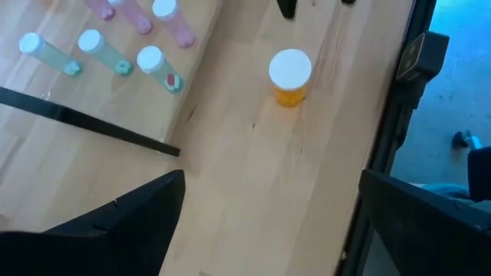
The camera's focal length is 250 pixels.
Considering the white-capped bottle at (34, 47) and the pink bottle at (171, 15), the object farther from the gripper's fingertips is the white-capped bottle.
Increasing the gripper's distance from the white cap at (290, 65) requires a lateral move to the left.
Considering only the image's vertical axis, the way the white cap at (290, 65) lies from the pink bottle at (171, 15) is down.
